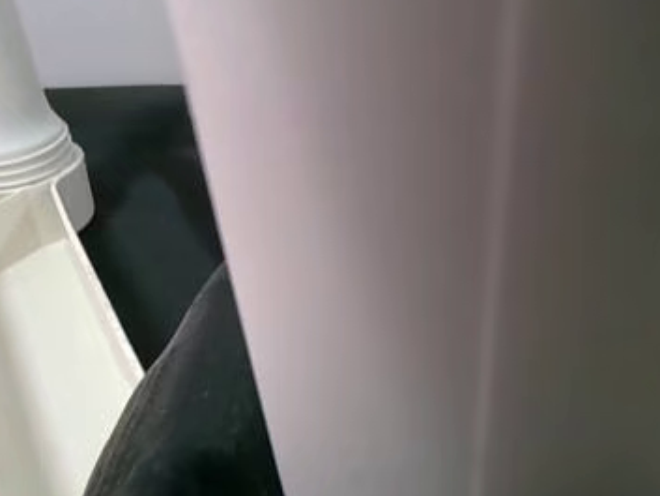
(1) If you measured from the camera, how much farther would the surface at column 206, row 450 be than the surface at column 595, row 47? Measure in millimeters. Write numbers in words.
Solution: twenty-two millimetres
(2) please estimate depth for the surface at column 242, row 392
Measure in millimeters. Write numbers in words.
Solution: sixty-seven millimetres
(3) So how far away from us is the surface at column 64, row 272 in this picture? Measure in millimeters. Write numbers in words.
Solution: four hundred fifty-nine millimetres
